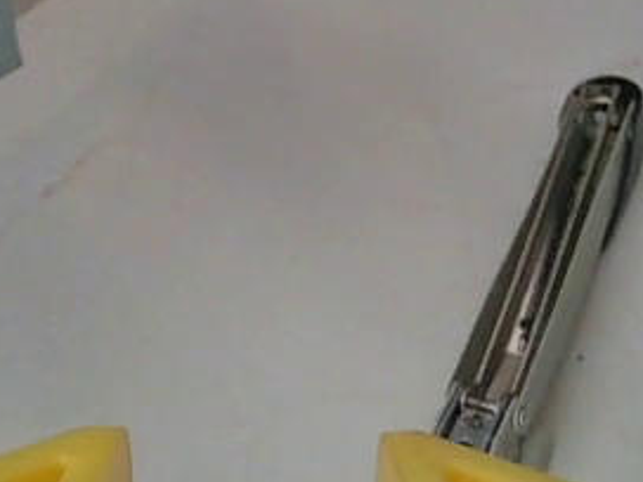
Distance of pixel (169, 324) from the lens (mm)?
393
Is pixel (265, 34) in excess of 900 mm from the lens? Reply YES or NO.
NO
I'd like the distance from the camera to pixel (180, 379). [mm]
372
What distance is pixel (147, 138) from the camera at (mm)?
485
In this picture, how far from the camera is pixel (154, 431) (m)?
0.360
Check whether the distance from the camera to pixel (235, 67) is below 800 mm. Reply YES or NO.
YES
